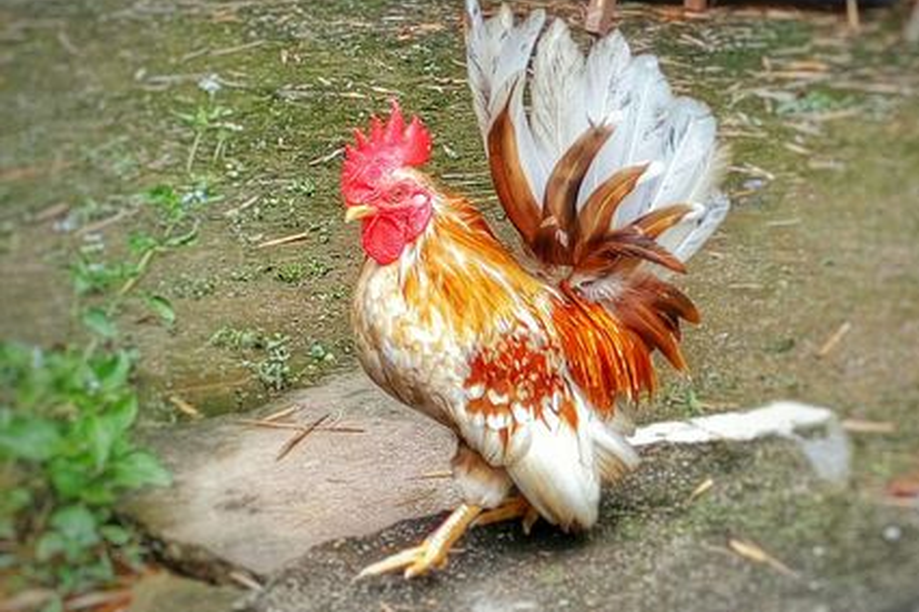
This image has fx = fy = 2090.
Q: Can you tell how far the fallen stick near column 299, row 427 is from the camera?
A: Maybe 124.9 cm.
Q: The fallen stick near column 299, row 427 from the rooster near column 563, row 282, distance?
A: Around 18.5 cm, point to point.
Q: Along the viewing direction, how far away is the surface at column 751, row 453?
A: Estimated at 128.9 cm.
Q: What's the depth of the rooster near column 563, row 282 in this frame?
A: Estimated at 120.5 cm.
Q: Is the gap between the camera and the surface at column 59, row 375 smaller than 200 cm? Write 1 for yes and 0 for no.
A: 1
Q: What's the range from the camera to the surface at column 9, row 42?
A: It's about 111.2 cm away.
